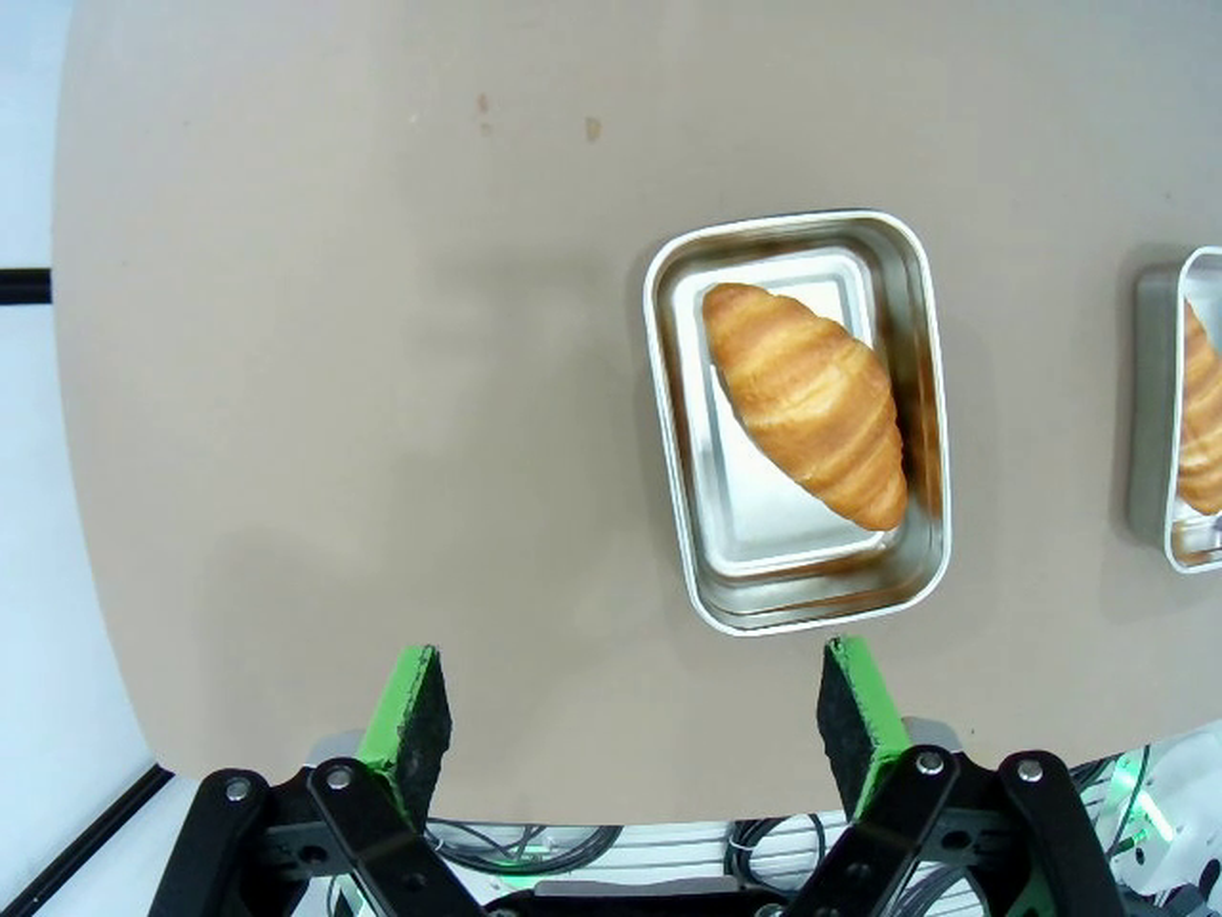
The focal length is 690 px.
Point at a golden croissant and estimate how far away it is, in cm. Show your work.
Location: (808, 390)
Endpoints: (766, 455), (856, 339)
Size in the image = √((856 − 766)² + (455 − 339)²) = 147 px
True size ≈ 6.8 cm
Depth = focal length × true size / size in the image = 690 × 6.8 / 147 = 31.9 cm
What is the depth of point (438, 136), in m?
0.323
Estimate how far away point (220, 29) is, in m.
0.310
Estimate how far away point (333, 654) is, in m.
0.391
